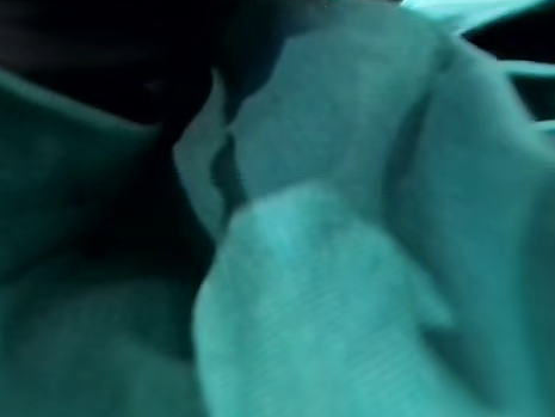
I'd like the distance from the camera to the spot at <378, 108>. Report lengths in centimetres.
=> 5.8 centimetres
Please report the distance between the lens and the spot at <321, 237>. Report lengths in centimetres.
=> 5.2 centimetres
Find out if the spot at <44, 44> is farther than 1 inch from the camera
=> yes
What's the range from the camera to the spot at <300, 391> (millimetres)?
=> 45 millimetres
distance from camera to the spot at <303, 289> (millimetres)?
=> 49 millimetres
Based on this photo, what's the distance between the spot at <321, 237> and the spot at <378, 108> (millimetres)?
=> 22 millimetres
